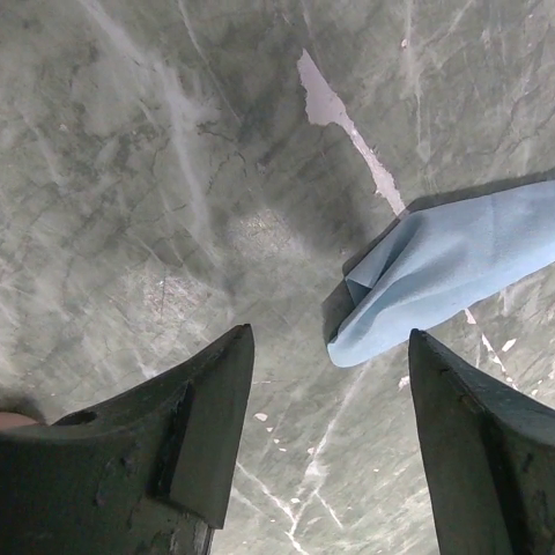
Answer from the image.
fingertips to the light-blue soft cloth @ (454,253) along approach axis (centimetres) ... 3.4
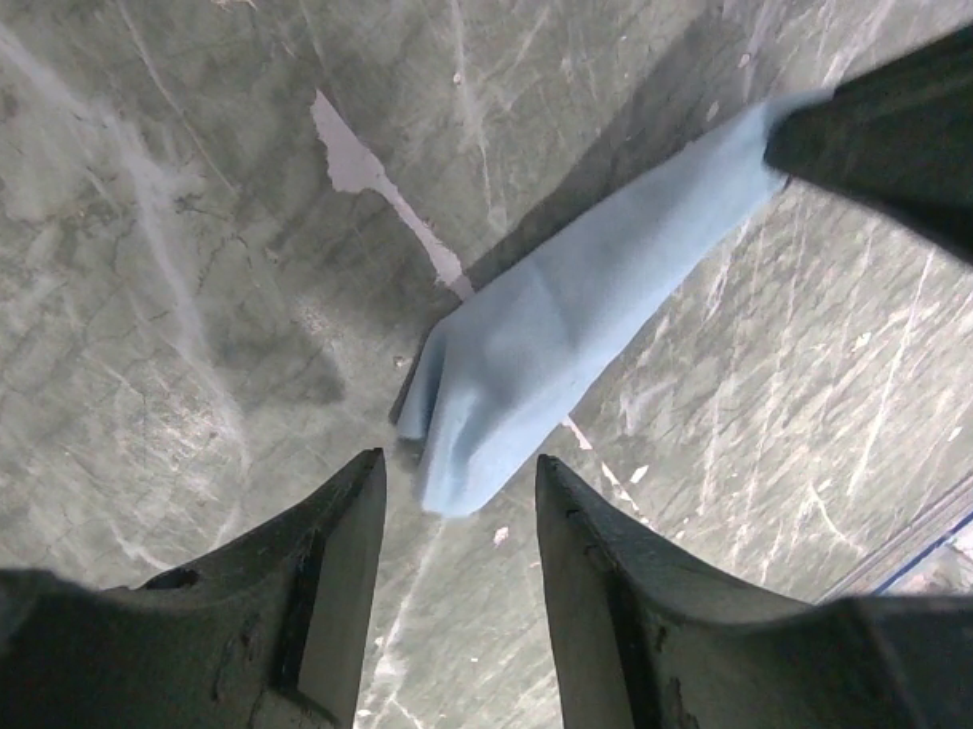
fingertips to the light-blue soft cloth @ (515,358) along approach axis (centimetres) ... 2.6
